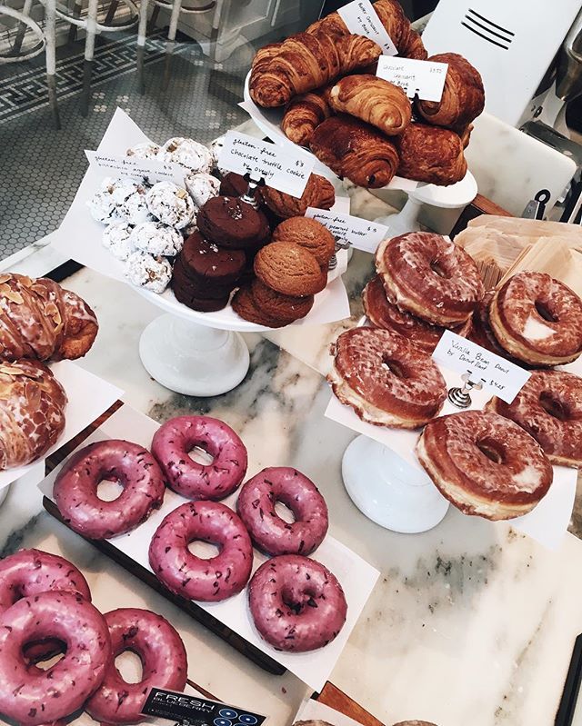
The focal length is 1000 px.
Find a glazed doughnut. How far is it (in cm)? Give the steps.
Pixel: (484, 463)
Edges: (422, 432), (546, 492)
Apparent size = √((546 − 422)² + (492 − 432)²) = 138 px
True size ≈ 10.9 cm
Distance from the camera = focal length × true size ÷ apparent size = 1000 × 10.9 ÷ 138 = 79.0 cm
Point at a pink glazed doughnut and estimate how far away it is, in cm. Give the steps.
Pixel: (100, 470)
Edges: (59, 509), (158, 467)
Apparent size = √((158 − 59)² + (509 − 467)²) = 108 px
True size ≈ 8.6 cm
Distance from the camera = focal length × true size ÷ apparent size = 1000 × 8.6 ÷ 108 = 79.6 cm
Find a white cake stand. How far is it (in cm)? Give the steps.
Pixel: (390, 488)
Edges: (345, 452), (436, 524)
Apparent size = √((436 − 345)² + (524 − 452)²) = 116 px
True size ≈ 11.0 cm
Distance from the camera = focal length × true size ÷ apparent size = 1000 × 11.0 ÷ 116 = 94.8 cm
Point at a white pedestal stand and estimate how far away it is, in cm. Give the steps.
Pixel: (193, 356)
Edges: (139, 342), (246, 371)
Apparent size = √((246 − 139)² + (371 − 342)²) = 111 px
True size ≈ 11.0 cm
Distance from the camera = focal length × true size ÷ apparent size = 1000 × 11.0 ÷ 111 = 99.1 cm
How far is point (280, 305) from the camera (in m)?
0.856
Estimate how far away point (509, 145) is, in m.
1.248
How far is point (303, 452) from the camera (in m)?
0.986
